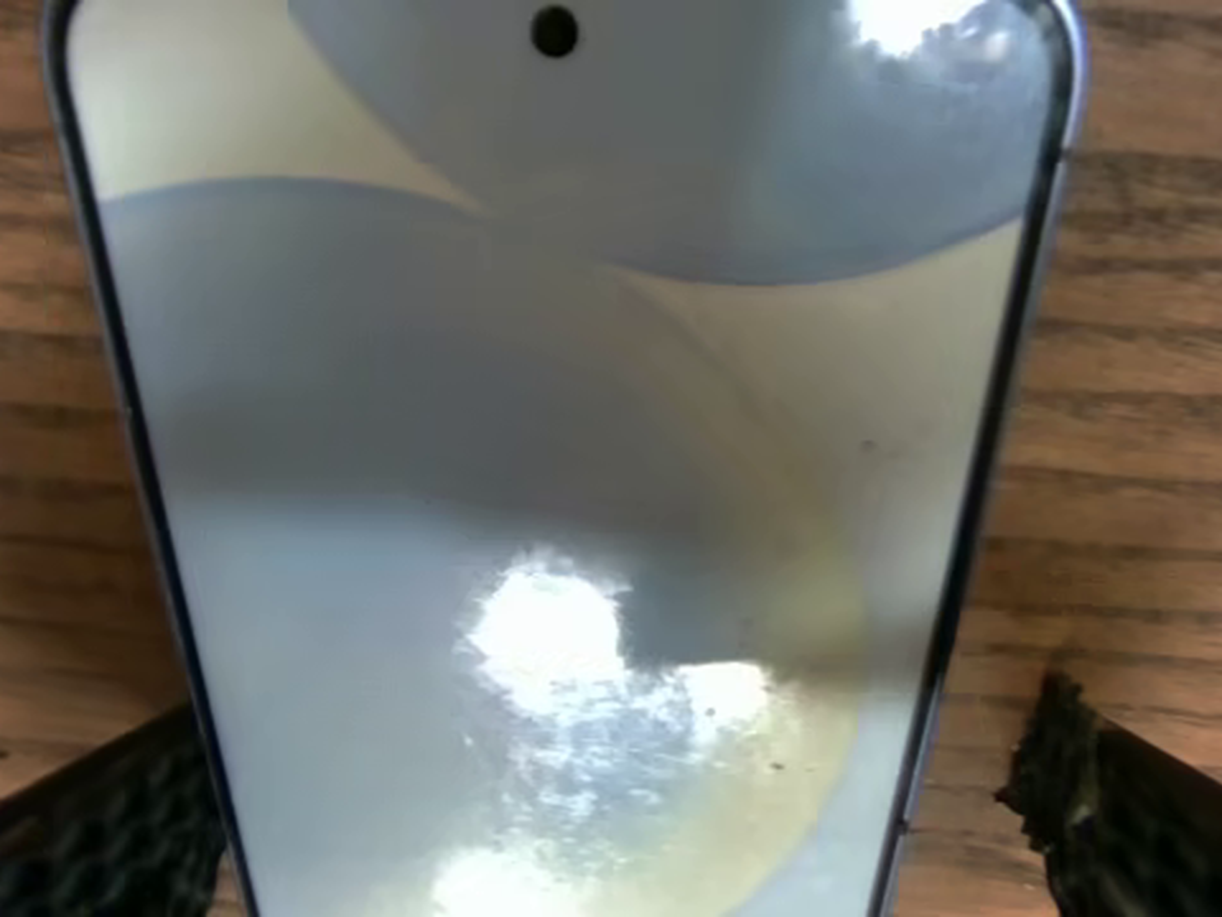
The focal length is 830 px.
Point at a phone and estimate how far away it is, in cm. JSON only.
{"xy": [566, 271], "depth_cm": 7.3}
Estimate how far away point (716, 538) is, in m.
0.083
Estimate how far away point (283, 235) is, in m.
0.072
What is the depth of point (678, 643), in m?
0.088
